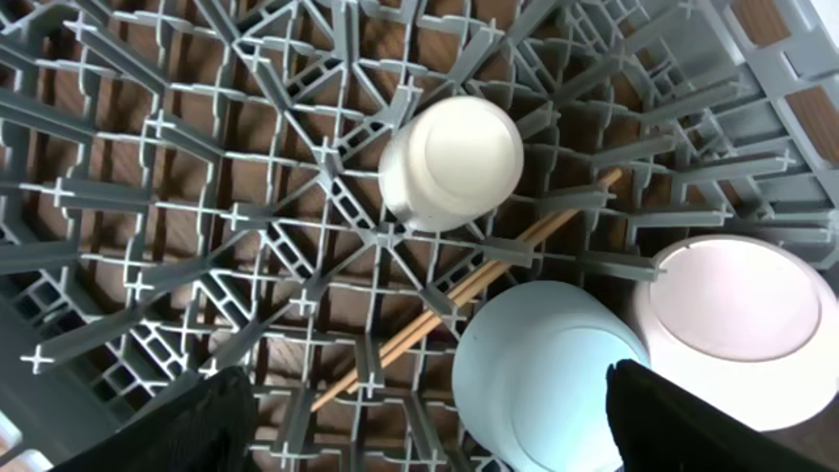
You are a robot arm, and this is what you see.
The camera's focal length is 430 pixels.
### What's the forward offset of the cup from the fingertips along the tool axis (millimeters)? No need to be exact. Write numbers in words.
One hundred twenty-seven millimetres

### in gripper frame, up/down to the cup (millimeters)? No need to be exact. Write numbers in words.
Up sixteen millimetres

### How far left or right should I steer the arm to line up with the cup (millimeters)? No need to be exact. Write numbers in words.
Right fourteen millimetres

